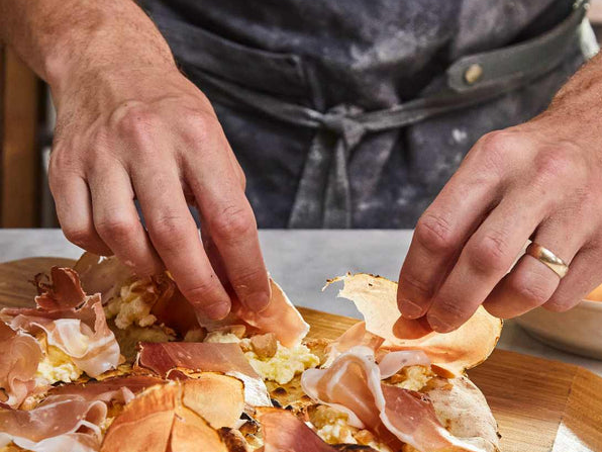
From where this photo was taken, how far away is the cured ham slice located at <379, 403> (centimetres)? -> 77.0 cm
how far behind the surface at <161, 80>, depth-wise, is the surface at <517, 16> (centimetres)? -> 29.0 cm
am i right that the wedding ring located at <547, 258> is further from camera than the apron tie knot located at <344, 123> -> Nope
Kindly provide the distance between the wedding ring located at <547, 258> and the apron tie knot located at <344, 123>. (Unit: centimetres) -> 37.3 cm
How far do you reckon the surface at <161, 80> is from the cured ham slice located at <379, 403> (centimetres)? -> 21.3 cm
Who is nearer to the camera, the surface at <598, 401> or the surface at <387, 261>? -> The surface at <598, 401>
